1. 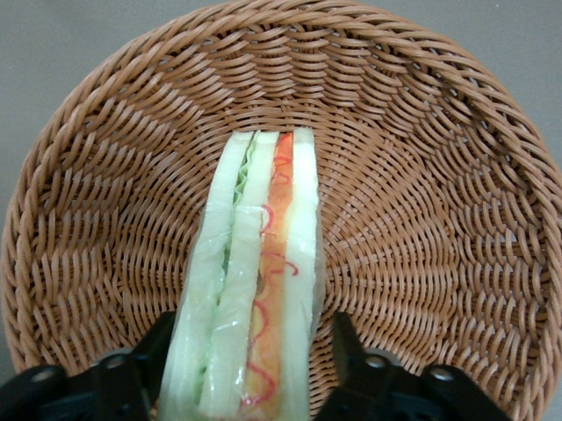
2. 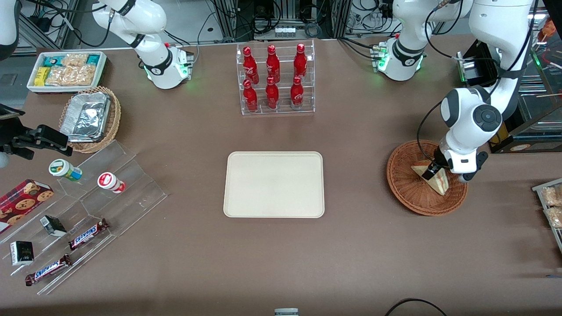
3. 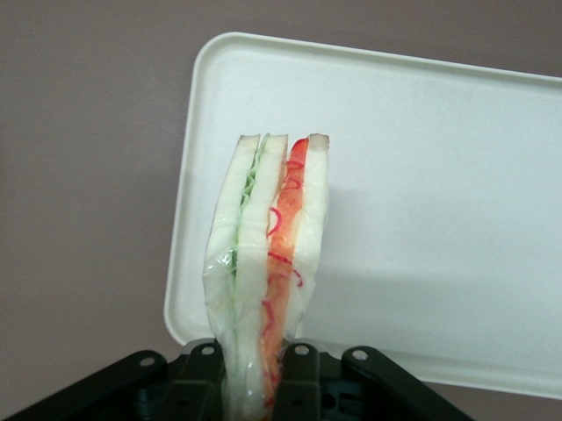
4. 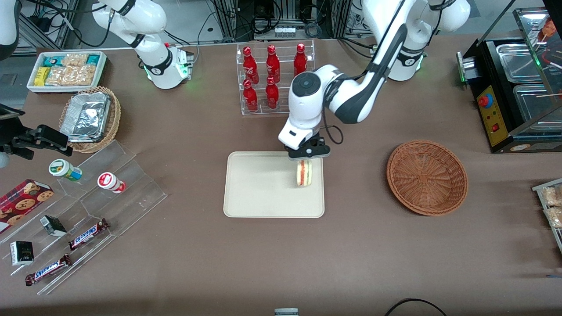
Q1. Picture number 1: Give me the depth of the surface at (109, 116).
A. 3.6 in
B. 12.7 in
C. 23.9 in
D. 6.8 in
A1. D

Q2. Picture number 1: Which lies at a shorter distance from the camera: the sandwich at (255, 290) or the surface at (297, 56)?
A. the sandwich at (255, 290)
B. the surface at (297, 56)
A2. A

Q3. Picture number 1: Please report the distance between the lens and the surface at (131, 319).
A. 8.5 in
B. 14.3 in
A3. A

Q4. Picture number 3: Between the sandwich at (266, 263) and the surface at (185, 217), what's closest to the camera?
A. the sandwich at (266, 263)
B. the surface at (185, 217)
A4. A

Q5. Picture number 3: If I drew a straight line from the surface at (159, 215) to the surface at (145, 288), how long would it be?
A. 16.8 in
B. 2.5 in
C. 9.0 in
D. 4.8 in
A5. B

